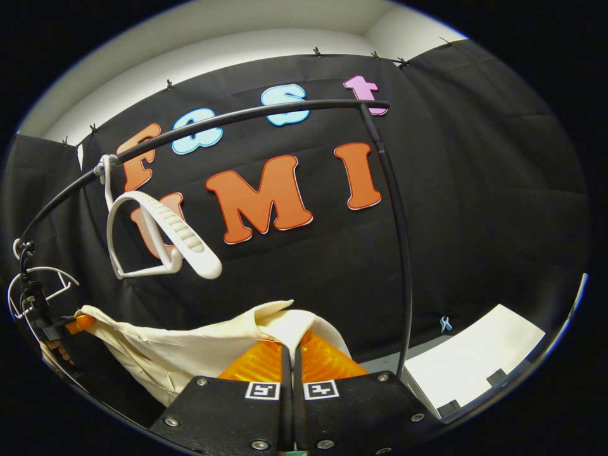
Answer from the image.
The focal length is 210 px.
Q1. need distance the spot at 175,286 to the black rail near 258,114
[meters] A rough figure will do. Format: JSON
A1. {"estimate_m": 0.95}

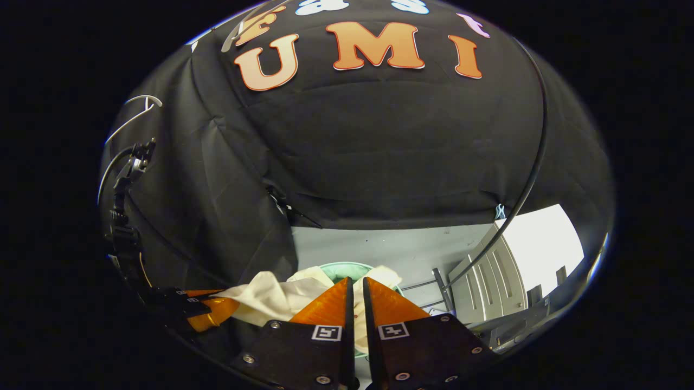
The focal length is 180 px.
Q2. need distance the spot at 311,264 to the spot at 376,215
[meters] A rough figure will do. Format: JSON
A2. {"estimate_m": 0.56}

